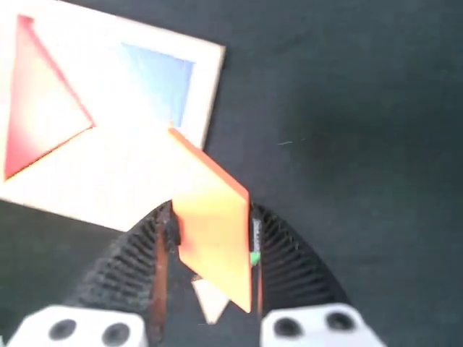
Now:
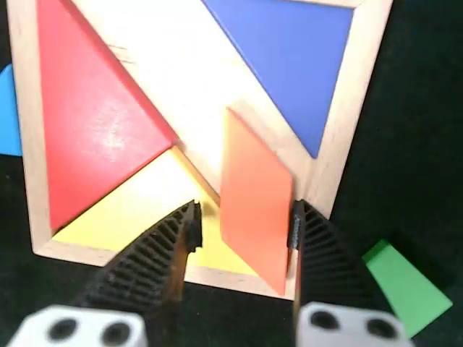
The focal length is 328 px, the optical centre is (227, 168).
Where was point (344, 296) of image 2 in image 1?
on the gripper
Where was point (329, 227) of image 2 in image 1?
on the gripper
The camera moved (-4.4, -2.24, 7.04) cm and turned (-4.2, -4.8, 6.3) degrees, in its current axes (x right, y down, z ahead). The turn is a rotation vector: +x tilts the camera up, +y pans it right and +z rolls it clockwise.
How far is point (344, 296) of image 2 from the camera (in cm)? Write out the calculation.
Match in image 1: it moves with the camera, so can't triangulate
Depth by eye ≈ 8.3 cm
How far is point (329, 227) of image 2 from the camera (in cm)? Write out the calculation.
Match in image 1: it moves with the camera, so can't triangulate
Depth by eye ≈ 10.7 cm
